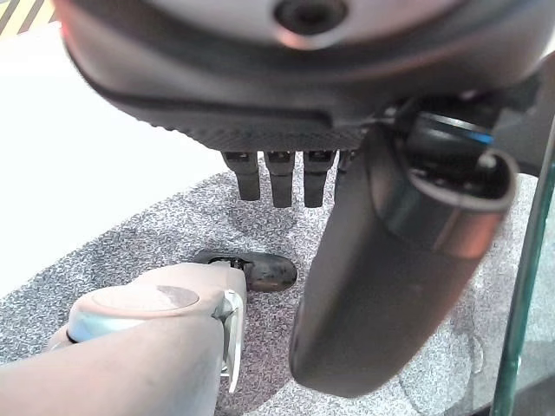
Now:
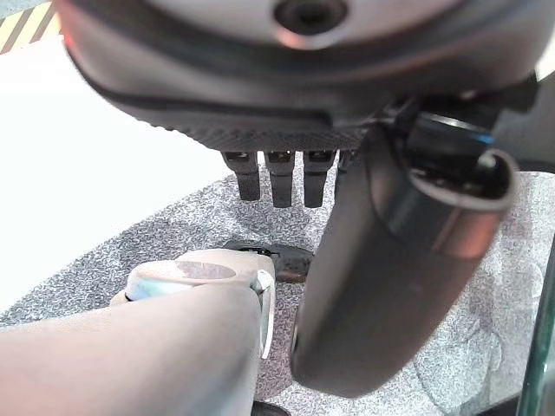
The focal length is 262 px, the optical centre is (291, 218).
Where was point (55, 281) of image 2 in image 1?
[15, 297]
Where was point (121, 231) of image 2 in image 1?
[85, 243]
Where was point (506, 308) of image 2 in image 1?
[487, 310]
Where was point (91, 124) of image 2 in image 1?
[51, 130]
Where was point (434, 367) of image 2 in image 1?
[416, 374]
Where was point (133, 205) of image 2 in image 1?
[98, 215]
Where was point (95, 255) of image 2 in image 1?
[57, 268]
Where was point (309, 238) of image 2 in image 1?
[285, 245]
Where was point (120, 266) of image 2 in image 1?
[84, 280]
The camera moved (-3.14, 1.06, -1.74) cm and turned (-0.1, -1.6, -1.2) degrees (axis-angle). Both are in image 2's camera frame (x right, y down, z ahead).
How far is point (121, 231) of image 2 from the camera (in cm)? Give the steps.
In image 1: (85, 243)
Lens distortion: small
With the camera's turn undone = (85, 243) rotated by (0.1, 1.6, 1.2) degrees = (96, 238)
Shift in x = 96 - 121 = -25 px
Pixels from centre = 96 - 291 = -195 px
Depth = (focal length * move right - pixels from centre * move ahead) / shift = (262 * (-3.14) - (-195) * (-1.74)) / (-25) = (-822.68 - 339.3) / (-25) = -1161.98 / (-25) = 46.5 cm
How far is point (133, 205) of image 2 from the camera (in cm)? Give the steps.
In image 1: (98, 215)
Lens distortion: small
With the camera's turn undone = (98, 215) rotated by (0.1, 1.6, 1.2) degrees = (109, 211)
Shift in x = 109 - 133 = -24 px
Pixels from centre = 109 - 291 = -182 px
Depth = (focal length * move right - pixels from centre * move ahead) / shift = (262 * (-3.14) - (-182) * (-1.74)) / (-24) = (-822.68 - 316.68) / (-24) = -1139.36 / (-24) = 47.5 cm
